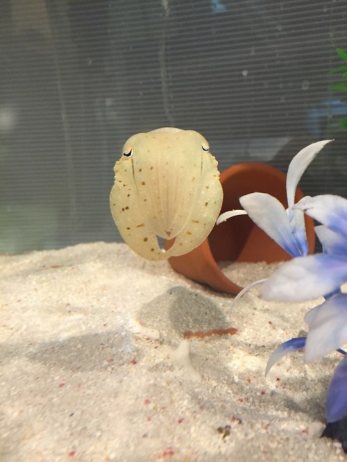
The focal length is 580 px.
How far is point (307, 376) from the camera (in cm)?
30.5
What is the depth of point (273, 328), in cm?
36.9
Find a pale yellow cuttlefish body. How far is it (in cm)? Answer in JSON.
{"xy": [165, 191], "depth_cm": 26.7}
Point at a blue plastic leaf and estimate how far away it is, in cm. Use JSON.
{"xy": [300, 168], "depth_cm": 27.7}
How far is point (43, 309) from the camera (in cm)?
39.4
